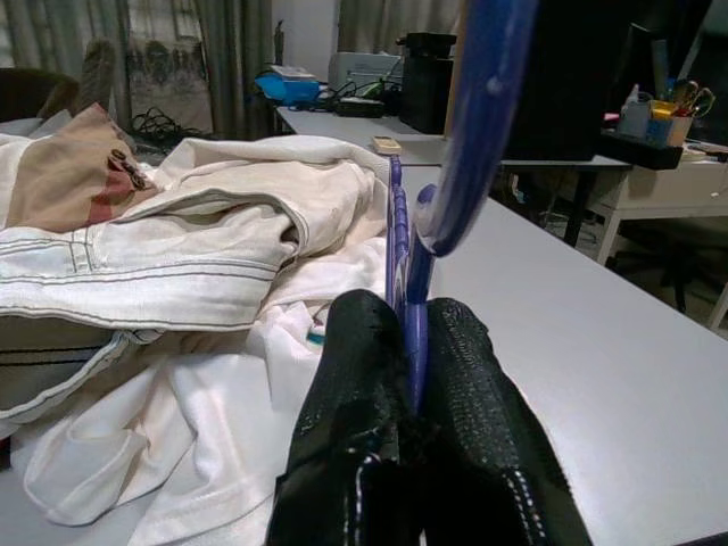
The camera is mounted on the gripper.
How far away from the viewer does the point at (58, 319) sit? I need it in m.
Looks like 0.188 m.

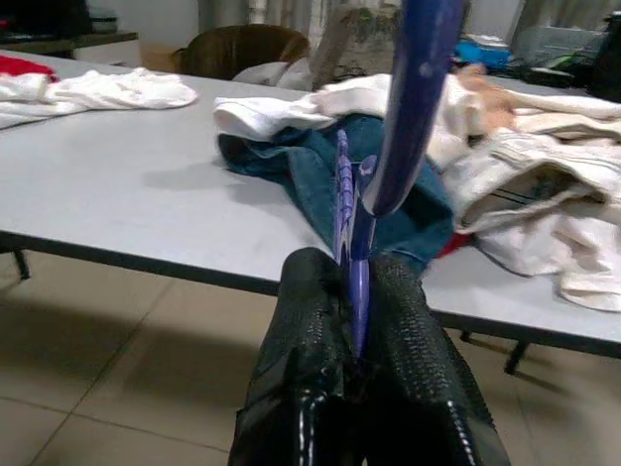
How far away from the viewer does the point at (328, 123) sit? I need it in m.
Looks like 0.405 m.

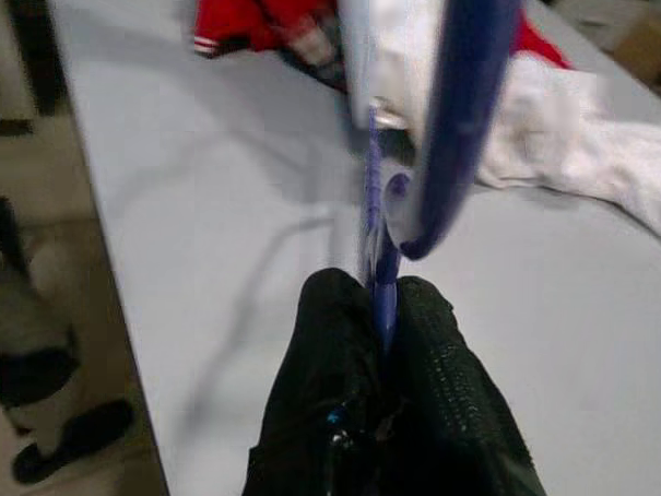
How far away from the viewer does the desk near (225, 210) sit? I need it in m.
Looks like 0.236 m.

